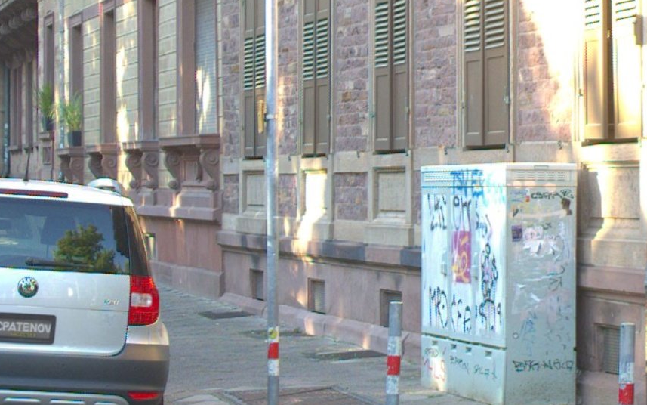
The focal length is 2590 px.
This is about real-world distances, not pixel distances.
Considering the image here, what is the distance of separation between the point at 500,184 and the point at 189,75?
15.5 m

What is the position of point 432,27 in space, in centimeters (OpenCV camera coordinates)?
(91, -144, 2149)

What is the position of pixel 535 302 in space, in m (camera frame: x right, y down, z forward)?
(1.39, 0.65, 17.00)

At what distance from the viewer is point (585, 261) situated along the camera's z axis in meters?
17.1

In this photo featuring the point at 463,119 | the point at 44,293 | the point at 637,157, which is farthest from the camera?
the point at 463,119

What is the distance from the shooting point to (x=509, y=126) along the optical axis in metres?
19.4

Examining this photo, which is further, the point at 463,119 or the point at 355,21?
the point at 355,21

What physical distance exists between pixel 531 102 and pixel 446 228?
254cm

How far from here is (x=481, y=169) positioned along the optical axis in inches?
717

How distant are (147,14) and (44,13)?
52.4 ft

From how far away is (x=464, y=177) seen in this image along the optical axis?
1846 centimetres

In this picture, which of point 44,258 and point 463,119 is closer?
point 44,258

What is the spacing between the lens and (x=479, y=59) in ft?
66.2

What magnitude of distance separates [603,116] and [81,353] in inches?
176

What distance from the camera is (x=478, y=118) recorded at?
2016cm

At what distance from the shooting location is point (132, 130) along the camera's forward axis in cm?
3804

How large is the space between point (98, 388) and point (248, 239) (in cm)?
1421

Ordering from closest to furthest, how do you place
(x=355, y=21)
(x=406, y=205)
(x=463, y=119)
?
(x=463, y=119) → (x=406, y=205) → (x=355, y=21)

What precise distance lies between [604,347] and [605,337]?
15 cm

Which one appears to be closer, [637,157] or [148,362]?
[148,362]

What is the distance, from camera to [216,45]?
3186 cm

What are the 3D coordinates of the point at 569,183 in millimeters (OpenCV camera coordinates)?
(1627, -126, 17089)

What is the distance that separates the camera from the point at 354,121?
2430 cm
